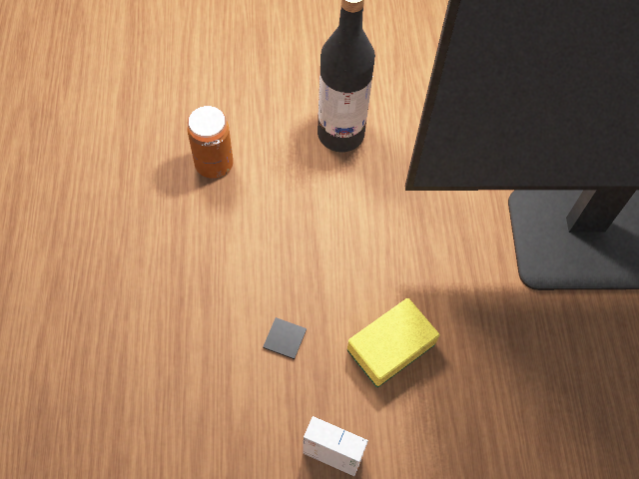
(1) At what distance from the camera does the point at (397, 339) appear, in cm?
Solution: 105.8 centimeters
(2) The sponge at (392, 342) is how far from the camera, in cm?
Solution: 105.6 centimeters
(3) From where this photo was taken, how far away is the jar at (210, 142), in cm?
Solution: 112.9 centimeters
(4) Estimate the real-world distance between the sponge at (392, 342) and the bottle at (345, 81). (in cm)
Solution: 36.4 centimeters
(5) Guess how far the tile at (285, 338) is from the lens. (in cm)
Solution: 109.2 centimeters
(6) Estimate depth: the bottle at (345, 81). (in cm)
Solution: 108.7 centimeters
